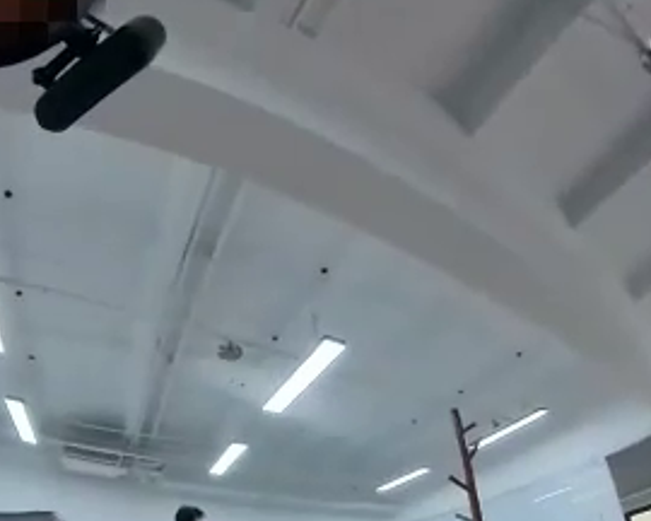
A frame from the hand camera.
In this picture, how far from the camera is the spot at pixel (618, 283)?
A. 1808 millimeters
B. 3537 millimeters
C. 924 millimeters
B
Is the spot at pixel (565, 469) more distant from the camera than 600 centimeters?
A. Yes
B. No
B
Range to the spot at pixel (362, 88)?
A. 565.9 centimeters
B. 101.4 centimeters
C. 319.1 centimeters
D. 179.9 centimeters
D
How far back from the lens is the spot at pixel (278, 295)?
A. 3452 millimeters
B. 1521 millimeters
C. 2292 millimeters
A
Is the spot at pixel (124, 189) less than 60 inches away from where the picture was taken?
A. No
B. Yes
A
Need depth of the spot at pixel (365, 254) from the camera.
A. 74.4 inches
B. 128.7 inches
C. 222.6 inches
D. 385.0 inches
B
